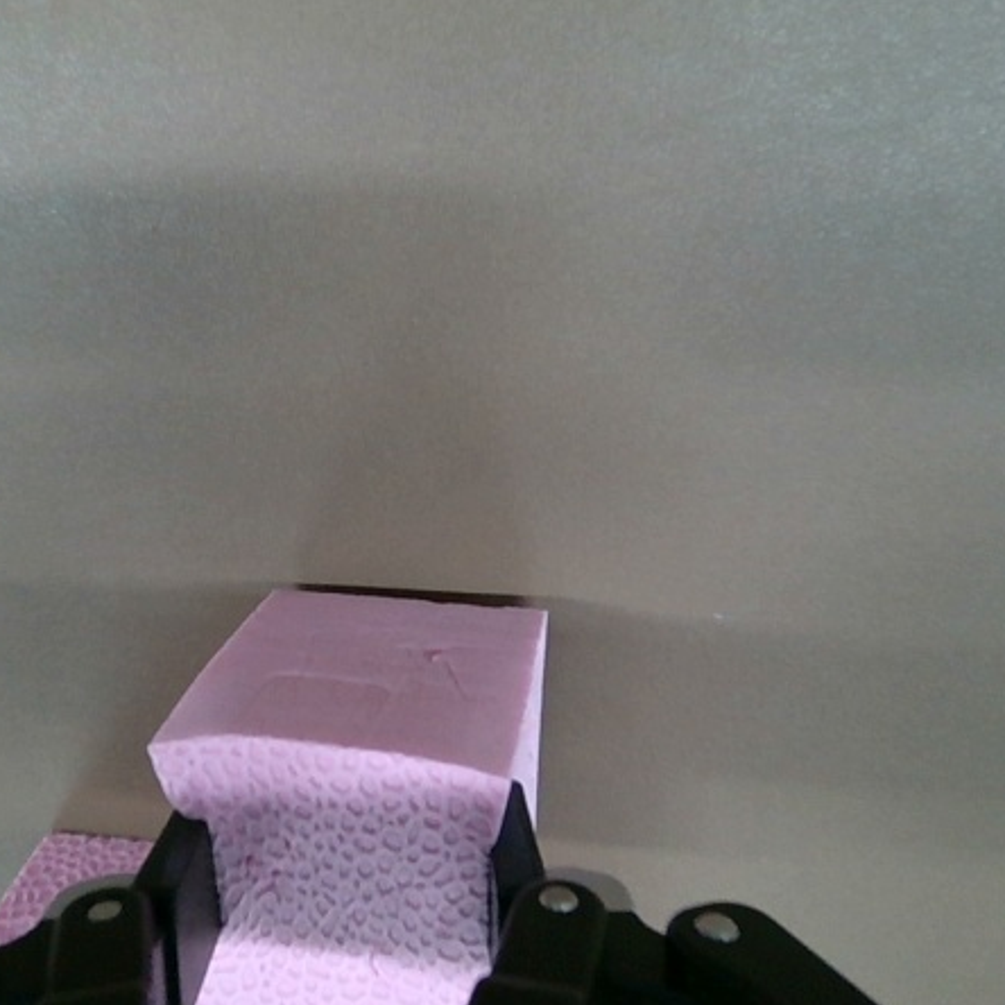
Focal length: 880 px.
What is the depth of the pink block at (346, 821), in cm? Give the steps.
Real span ~ 5.0 cm
Edge pixels: (182, 811), (496, 831)
Span in the image = sqrt((496 - 182)**2 + (831 - 811)**2) = 315 px
Depth = focal length * real span / span in the image = 880 * 5.0 / 315 = 14.0 cm
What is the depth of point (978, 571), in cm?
17.5
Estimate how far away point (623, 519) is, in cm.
18.1
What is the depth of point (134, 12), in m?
0.159
